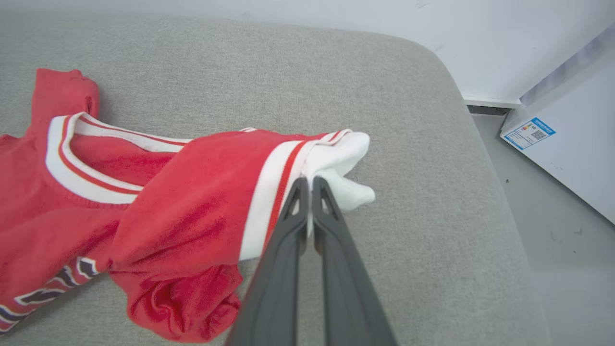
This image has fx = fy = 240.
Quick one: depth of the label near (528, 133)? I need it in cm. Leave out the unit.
66.5
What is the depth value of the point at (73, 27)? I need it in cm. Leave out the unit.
27.3
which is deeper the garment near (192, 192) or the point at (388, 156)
point at (388, 156)
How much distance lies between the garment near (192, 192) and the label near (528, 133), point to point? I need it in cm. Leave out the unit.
90.4
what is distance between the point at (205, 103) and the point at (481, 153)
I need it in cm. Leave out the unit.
32.2
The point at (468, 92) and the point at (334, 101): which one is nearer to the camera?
point at (334, 101)
